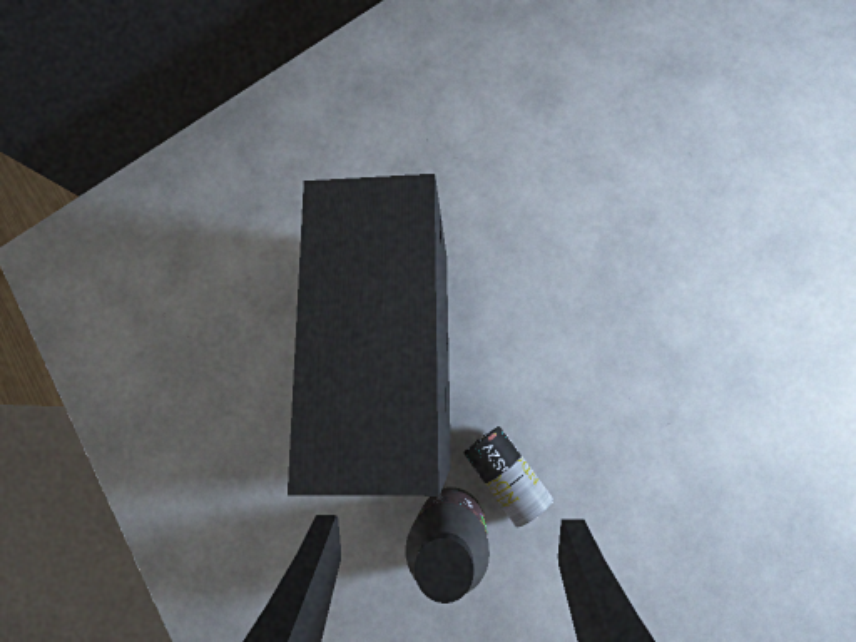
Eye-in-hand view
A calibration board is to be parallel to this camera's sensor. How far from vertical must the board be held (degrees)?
77
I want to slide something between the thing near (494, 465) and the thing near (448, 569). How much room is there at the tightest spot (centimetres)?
1.2
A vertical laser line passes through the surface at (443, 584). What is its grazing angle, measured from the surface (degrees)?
90
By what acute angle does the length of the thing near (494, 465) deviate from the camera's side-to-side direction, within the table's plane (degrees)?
54
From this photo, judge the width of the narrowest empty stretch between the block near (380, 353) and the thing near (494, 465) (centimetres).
1.0
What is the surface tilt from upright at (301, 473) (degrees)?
90
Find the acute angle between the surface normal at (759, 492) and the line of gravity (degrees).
0
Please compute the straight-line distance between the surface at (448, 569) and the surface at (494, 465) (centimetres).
9.4
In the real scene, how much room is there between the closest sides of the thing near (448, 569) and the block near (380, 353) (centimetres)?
1.4
